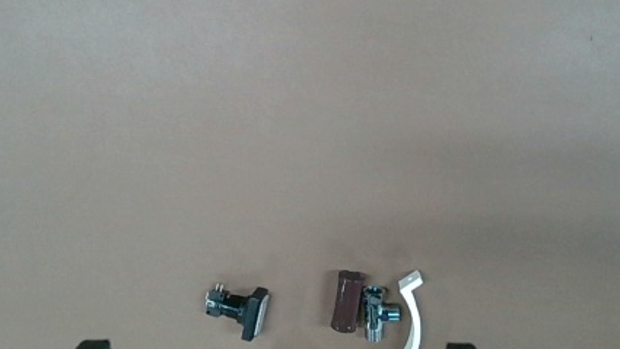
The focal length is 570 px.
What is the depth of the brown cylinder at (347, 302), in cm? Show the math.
True size ≈ 6.6 cm
Endpoints: (343, 332), (352, 272)
Apparent size = √((352 - 343)² + (332 - 272)²) = 61 px
Distance = focal length · true size / apparent size = 570 · 6.6 / 61 = 61.7 cm
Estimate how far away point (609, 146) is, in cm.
60.1
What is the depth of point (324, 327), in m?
0.632
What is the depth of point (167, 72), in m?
0.591
